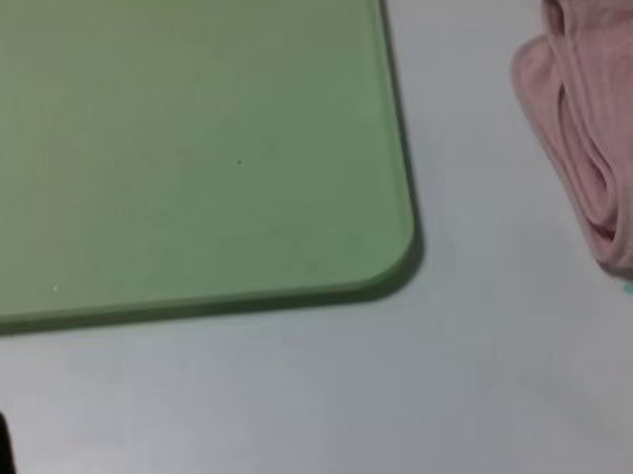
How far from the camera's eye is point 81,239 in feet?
1.395

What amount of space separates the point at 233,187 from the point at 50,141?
10.7cm

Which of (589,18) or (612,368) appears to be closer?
(612,368)

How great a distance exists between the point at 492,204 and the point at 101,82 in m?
0.230

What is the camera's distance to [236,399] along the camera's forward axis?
37.5 cm

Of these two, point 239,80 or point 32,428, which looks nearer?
point 32,428

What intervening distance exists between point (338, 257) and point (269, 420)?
0.286 feet

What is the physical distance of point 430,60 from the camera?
0.483 metres

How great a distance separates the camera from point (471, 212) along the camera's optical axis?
42.3cm

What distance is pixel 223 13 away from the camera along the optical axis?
51.2cm

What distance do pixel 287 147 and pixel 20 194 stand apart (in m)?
0.141

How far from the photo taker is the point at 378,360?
38.1cm

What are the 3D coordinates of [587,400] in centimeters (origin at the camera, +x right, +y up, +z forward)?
(11.7, -7.0, 36.5)

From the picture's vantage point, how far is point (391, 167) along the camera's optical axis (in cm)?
43.9

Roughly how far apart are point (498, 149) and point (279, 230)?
0.123 metres

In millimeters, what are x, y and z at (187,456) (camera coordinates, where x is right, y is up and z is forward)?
(-55, -94, 362)

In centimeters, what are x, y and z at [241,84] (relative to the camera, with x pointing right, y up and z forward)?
(-4.2, 8.6, 47.8)

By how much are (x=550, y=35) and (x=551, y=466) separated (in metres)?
0.233

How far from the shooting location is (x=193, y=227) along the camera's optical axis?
1.396 ft

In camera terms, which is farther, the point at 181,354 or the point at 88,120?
the point at 88,120

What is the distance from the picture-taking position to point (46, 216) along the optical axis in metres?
0.434
